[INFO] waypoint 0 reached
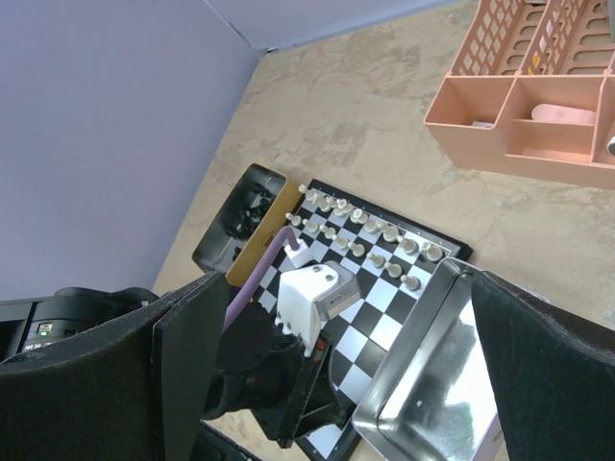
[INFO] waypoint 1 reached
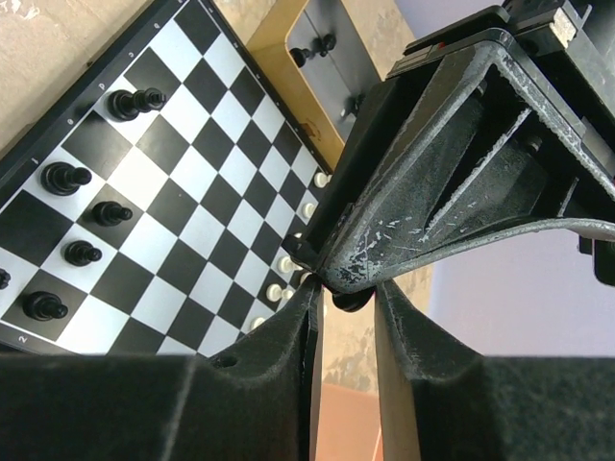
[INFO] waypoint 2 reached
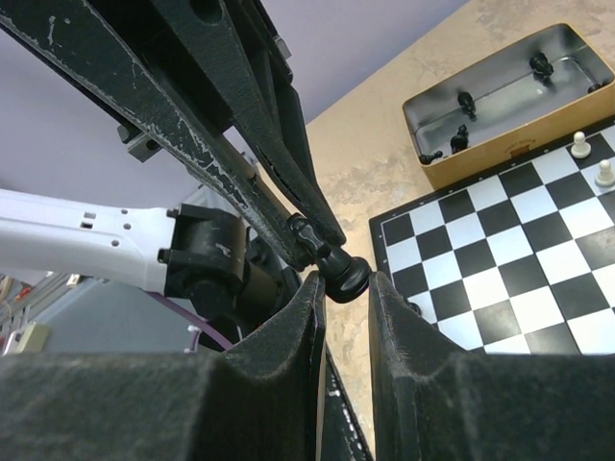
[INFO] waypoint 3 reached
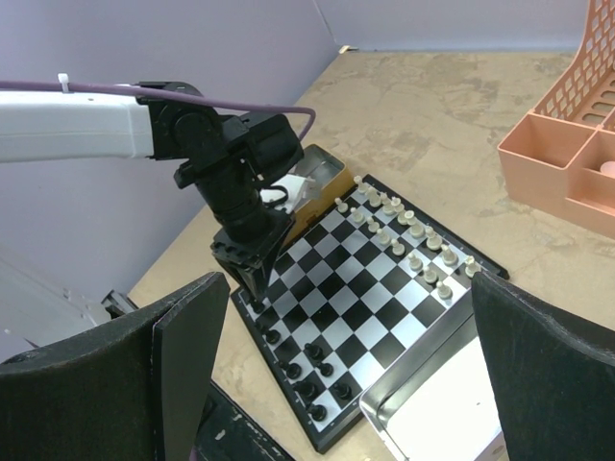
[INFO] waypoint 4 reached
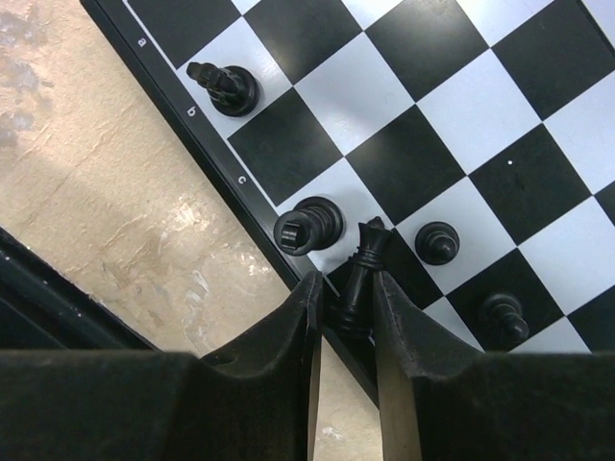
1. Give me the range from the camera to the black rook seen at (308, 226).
13.7 cm
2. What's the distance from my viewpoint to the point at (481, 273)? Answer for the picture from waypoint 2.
34.8 cm
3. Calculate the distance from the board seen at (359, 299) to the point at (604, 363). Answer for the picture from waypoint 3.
45.6 cm
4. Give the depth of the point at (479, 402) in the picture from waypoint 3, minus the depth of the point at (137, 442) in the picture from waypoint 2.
35.6 cm
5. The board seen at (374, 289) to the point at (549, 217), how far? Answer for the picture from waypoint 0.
20.3 cm
